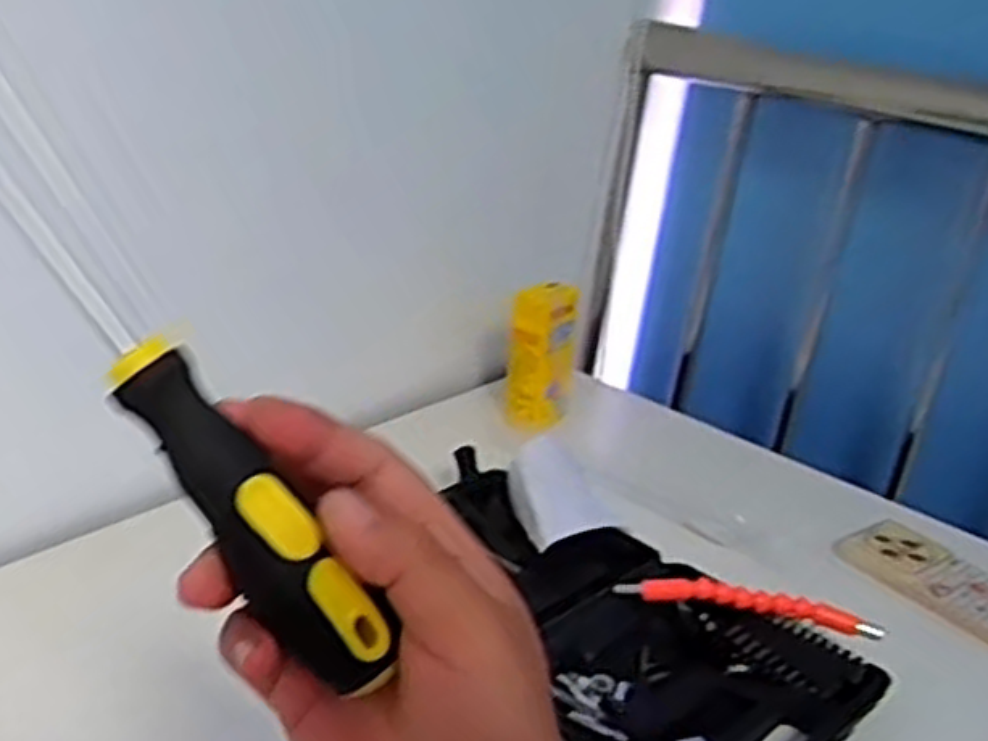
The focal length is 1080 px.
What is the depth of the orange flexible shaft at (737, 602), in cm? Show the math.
Edge pixels: (614, 586), (885, 631)
Actual span ≈ 18.1 cm
Span in pixels = √((885 − 614)² + (631 − 586)²) = 275 px
Depth = focal length × actual span ÷ span in pixels = 1080 × 18.1 ÷ 275 = 71.1 cm
